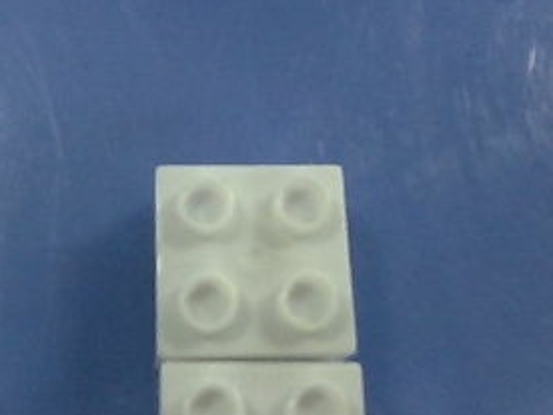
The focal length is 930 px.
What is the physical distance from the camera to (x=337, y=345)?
0.154 meters

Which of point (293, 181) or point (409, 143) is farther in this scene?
point (409, 143)

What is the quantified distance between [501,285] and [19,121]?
0.098m

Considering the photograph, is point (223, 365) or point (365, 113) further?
point (365, 113)

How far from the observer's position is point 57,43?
0.183 metres

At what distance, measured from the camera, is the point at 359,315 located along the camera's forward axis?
0.176m

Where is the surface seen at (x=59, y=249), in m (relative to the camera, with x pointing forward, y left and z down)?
(0.171, 0.041, 0.008)

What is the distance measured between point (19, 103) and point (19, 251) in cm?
3.0

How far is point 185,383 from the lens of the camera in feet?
0.489

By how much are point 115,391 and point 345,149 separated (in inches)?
2.53

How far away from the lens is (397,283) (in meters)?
0.179

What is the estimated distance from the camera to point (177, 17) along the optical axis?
188 mm

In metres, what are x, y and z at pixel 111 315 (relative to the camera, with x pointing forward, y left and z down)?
(0.169, 0.030, 0.020)

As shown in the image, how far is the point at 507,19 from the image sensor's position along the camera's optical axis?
0.651 ft

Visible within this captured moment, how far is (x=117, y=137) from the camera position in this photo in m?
0.179

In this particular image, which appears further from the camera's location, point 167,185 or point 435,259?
point 435,259

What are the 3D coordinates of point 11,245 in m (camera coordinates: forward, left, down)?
(0.170, 0.049, 0.007)

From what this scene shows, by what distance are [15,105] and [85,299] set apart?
4.1cm

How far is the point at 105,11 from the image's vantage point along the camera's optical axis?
186 millimetres

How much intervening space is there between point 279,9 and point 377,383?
0.255 feet

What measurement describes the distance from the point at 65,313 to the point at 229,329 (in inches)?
1.35
